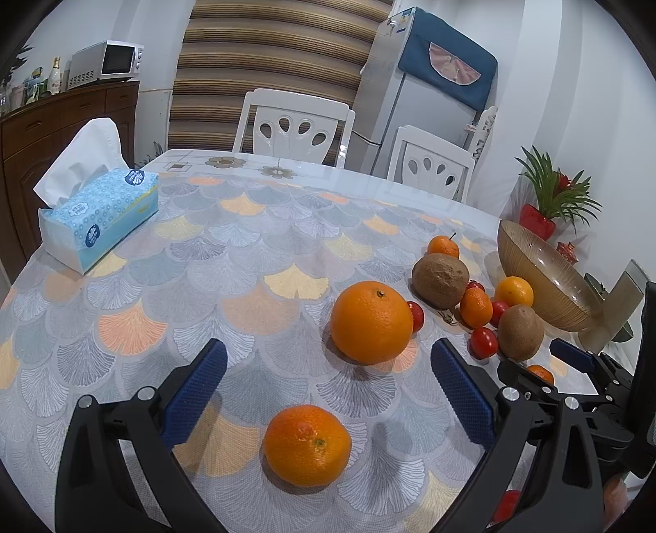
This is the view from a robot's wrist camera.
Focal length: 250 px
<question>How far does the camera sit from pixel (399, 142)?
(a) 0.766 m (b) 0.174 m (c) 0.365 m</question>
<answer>(a)</answer>
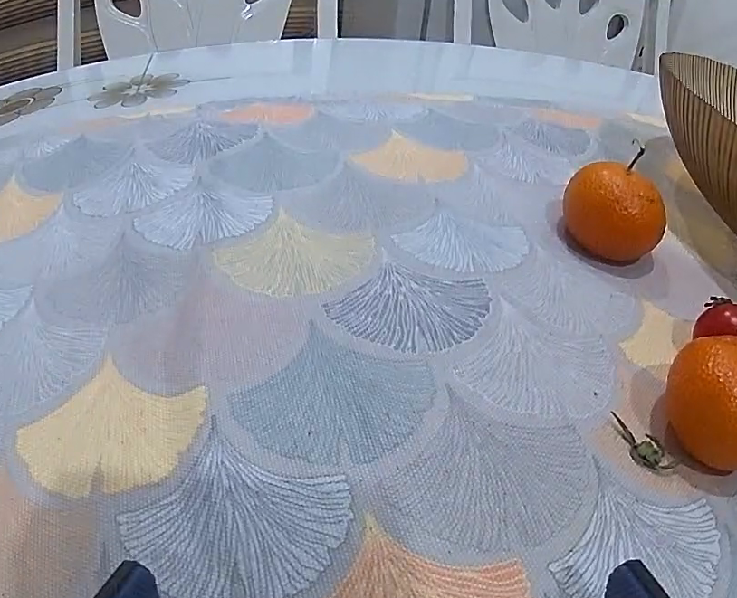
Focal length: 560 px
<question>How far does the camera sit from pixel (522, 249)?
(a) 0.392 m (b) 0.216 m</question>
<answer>(b)</answer>
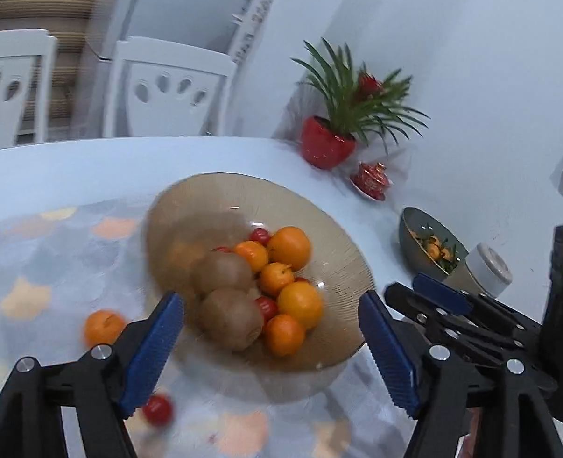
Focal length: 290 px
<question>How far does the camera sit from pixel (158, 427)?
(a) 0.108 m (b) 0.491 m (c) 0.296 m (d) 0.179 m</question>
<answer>(d)</answer>
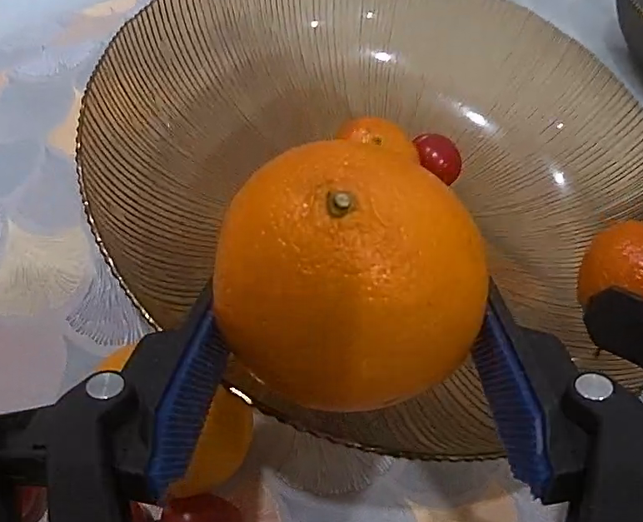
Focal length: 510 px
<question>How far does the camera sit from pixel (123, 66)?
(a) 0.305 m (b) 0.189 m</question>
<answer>(b)</answer>
